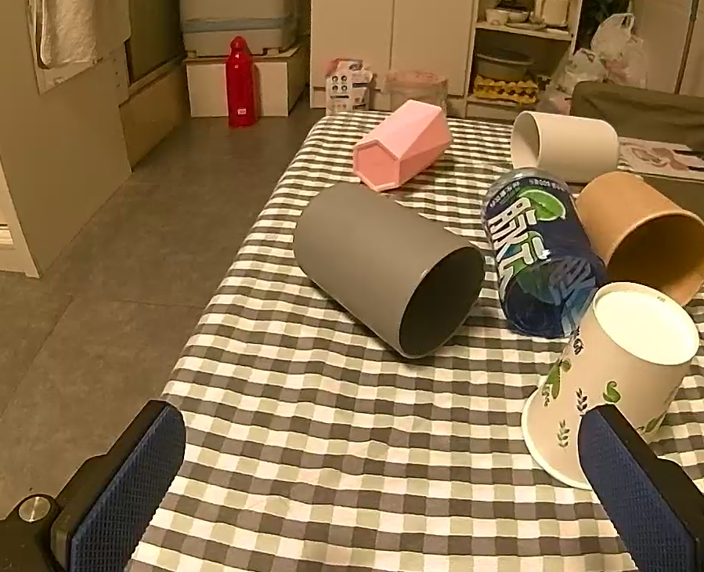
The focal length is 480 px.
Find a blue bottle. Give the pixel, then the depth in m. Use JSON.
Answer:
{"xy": [543, 255], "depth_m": 0.247}

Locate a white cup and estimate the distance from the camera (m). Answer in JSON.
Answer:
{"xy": [567, 146], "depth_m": 0.413}

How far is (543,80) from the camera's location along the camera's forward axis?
203.4cm

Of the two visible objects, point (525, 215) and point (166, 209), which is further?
point (166, 209)

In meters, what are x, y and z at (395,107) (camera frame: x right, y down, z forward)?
(0.169, -0.705, 1.815)

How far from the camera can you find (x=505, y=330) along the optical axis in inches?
11.34

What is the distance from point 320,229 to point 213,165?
1.491 meters

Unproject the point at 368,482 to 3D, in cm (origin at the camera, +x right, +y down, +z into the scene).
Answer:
(0.7, 8.9, 20.6)

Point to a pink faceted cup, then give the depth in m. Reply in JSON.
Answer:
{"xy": [402, 146], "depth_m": 0.400}

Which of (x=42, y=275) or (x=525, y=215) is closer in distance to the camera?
(x=525, y=215)

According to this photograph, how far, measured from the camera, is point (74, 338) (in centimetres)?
96.2

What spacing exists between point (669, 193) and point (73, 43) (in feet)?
5.101

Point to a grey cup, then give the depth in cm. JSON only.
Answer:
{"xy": [391, 271], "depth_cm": 23.9}

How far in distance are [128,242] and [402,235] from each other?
1.205m

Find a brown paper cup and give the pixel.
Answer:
(645, 236)

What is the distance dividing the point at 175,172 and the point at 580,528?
5.480 feet

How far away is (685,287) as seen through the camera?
0.932 feet

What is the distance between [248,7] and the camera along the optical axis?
1725 millimetres

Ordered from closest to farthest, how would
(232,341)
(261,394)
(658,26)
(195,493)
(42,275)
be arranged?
(195,493) → (261,394) → (232,341) → (42,275) → (658,26)

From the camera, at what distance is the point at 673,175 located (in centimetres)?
95.7

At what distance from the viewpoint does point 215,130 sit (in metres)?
1.896

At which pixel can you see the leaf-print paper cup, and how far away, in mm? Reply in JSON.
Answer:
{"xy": [614, 373], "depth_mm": 167}

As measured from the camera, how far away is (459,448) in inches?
8.69
